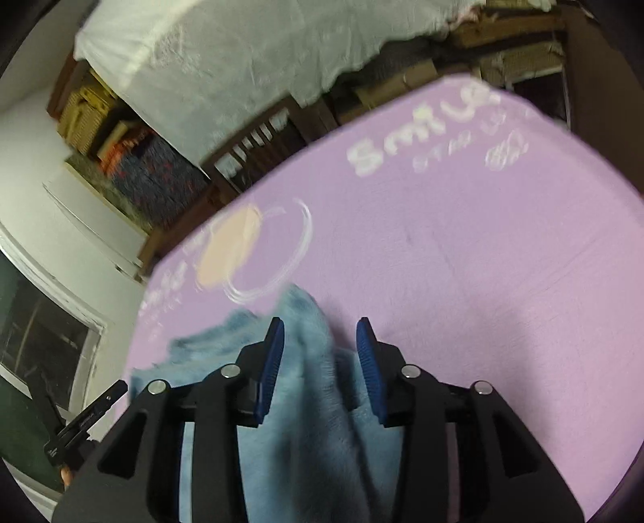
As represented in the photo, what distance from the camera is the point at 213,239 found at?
43.3 centimetres

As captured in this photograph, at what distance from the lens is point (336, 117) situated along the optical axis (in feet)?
2.913

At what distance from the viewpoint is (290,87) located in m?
0.699

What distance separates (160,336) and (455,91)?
0.646 m

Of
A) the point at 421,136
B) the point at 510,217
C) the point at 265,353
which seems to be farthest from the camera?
the point at 421,136

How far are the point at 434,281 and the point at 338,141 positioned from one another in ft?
0.961

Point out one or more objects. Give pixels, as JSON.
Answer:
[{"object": "dark window", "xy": [36, 334]}]

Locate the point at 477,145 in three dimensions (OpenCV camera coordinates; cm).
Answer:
(17.1, -12.7, 20.4)

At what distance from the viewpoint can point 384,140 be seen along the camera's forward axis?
11.84 inches

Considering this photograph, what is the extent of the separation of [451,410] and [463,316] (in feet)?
0.304

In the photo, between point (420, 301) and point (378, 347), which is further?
point (420, 301)

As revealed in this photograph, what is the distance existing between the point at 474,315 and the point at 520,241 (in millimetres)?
68

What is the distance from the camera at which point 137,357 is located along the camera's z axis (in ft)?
1.314

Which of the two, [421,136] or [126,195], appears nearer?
[421,136]

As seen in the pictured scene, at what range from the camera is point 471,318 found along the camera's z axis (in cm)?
13.4

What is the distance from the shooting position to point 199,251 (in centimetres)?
44.6

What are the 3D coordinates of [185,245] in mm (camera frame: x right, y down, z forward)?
(-310, -43, 516)

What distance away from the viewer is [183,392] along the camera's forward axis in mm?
69
